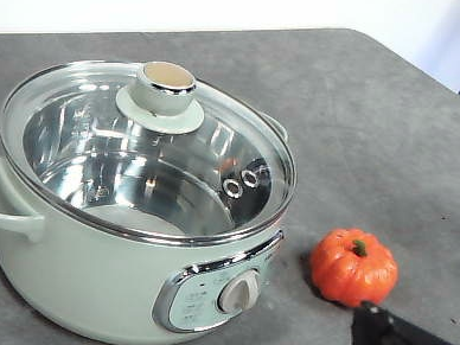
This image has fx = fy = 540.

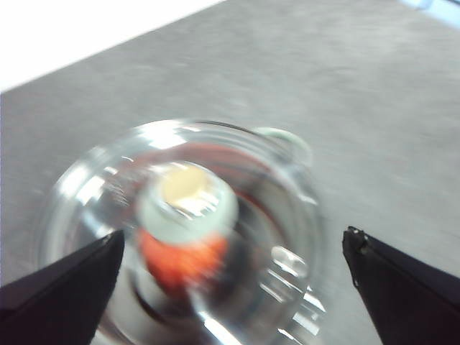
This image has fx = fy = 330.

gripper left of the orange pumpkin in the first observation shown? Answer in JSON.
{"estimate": true}
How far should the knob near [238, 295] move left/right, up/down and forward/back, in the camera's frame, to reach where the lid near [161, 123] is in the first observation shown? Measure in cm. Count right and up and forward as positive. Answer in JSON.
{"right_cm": -5.7, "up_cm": 12.8, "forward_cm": 0.4}
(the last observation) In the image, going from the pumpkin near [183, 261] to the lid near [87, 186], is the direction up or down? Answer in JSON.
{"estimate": "up"}
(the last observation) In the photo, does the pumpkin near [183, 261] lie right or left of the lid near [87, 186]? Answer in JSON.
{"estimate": "right"}
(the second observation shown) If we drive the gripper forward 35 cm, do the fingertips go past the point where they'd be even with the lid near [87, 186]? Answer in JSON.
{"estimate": true}
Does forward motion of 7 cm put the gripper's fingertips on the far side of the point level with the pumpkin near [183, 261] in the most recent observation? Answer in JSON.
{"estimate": false}
